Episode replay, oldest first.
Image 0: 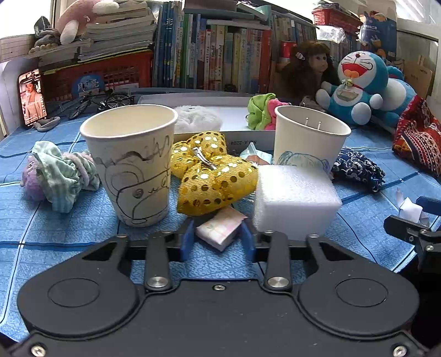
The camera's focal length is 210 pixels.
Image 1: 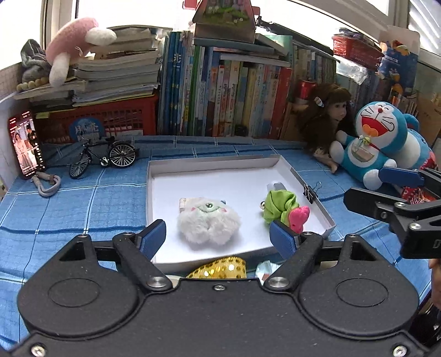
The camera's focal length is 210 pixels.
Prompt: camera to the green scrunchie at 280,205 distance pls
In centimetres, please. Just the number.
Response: 30.6

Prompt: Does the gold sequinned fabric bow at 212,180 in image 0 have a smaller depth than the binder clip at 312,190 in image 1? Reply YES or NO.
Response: YES

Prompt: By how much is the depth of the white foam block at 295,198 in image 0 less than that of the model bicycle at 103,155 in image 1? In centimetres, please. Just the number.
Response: 29.3

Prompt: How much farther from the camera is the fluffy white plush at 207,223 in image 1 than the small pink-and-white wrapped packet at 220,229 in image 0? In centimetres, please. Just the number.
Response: 13.5

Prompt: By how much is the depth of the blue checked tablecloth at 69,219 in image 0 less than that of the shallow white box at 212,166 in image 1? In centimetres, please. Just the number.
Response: 28.2

